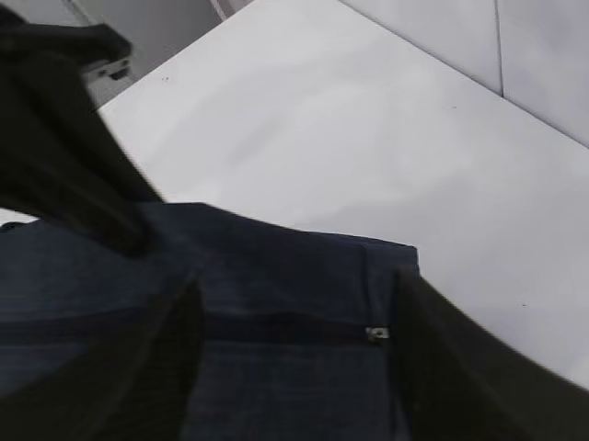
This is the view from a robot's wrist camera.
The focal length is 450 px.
### So is point (321, 16) further from the camera than 0.92 m, would you say? (yes/no)
No

### In this picture, how far from the camera is point (242, 61)? Give it in meters. Roughly is fine.
0.68 m

### What is the depth value of point (271, 56)? Give it in meters. Roughly is fine.
0.66 m

